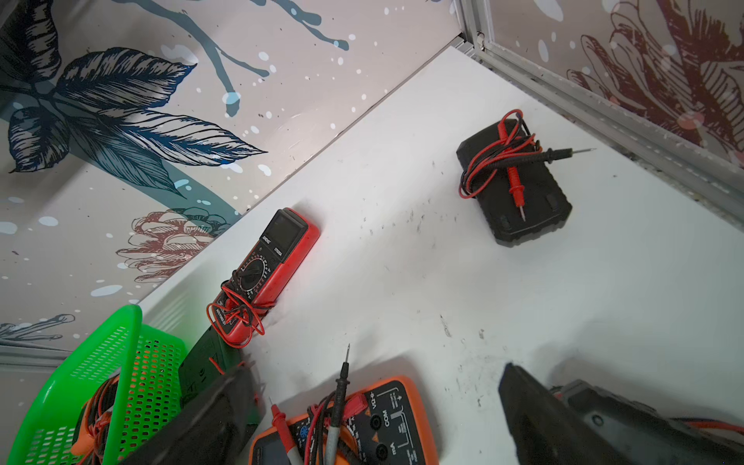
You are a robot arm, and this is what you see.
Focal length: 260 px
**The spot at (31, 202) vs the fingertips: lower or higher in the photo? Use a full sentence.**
In the photo, the spot at (31, 202) appears higher than the fingertips.

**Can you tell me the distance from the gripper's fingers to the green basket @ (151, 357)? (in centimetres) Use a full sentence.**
Distance from the claw tips to the green basket @ (151, 357) is estimated at 43.1 centimetres.

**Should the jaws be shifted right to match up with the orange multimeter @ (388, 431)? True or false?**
true

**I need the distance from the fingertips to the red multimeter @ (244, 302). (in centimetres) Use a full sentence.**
The red multimeter @ (244, 302) is located 32.3 centimetres from the end effector's fingertips.

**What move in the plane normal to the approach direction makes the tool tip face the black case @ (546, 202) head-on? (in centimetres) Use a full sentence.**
To point right at the black case @ (546, 202), I need to shift 15.1 centimetres right and 0.5 centimetres up.

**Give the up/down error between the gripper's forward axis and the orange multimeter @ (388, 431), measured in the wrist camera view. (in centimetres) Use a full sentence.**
Viewed through the wrist-mounted camera, the orange multimeter @ (388, 431) is displaced vertically from the gripper's boresight by 14.4 centimetres down.

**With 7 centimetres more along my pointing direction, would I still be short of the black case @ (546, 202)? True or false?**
true

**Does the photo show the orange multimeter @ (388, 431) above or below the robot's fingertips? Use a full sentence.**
In the photo, the orange multimeter @ (388, 431) is below the robot's fingertips.

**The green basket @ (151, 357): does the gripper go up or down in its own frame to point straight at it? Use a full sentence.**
In the end effector's frame, the vertical direction toward the green basket @ (151, 357) is down.

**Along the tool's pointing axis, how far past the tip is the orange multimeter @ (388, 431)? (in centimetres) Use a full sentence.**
Counting only the direction the gripper points, the orange multimeter @ (388, 431) is ahead of the jaw tips by 5.9 centimetres.

